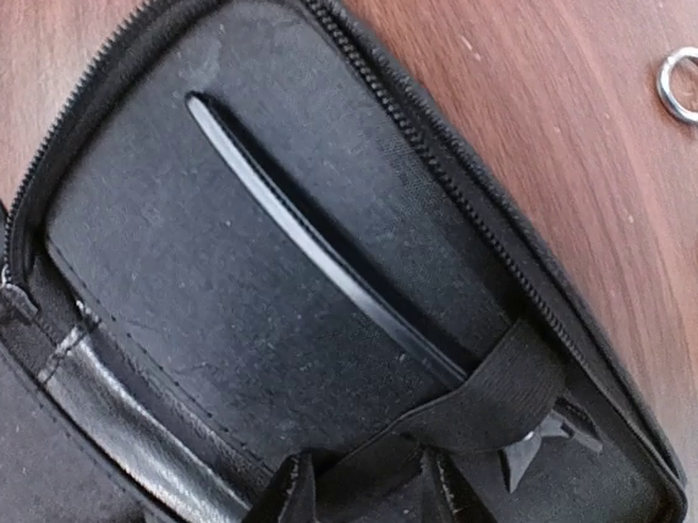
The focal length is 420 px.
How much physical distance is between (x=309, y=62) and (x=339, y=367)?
73 mm

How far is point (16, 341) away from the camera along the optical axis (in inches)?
3.68

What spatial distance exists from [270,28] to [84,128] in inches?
2.15

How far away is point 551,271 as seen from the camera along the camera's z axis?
9.0cm

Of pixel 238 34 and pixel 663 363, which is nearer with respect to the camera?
pixel 238 34

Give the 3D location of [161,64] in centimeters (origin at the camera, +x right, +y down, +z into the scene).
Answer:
(-4.7, -4.9, 8.8)

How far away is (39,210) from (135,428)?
66mm

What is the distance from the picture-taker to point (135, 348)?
97 millimetres

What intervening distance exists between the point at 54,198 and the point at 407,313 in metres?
0.100

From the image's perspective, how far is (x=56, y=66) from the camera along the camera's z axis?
0.086m

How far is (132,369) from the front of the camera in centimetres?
9.7

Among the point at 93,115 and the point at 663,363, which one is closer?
the point at 93,115

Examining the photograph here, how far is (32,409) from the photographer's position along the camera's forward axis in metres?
0.093

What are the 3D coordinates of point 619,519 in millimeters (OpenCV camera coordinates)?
(96, 94, 106)

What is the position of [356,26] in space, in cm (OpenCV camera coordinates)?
(0.1, -5.6, 8.9)

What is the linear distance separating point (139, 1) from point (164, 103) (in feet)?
0.104

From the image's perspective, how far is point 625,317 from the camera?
106 millimetres

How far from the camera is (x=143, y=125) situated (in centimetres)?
9.1

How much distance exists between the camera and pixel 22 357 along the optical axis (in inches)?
3.68
